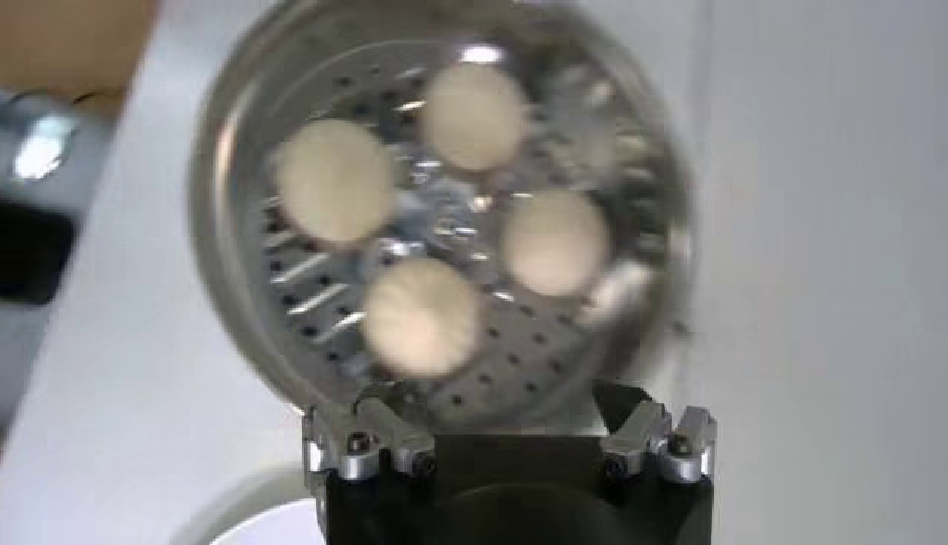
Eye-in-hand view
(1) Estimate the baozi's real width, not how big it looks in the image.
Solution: 74 mm
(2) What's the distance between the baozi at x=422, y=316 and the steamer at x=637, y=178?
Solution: 173 mm
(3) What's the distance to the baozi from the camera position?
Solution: 309 mm
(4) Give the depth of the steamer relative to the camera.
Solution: 336 mm
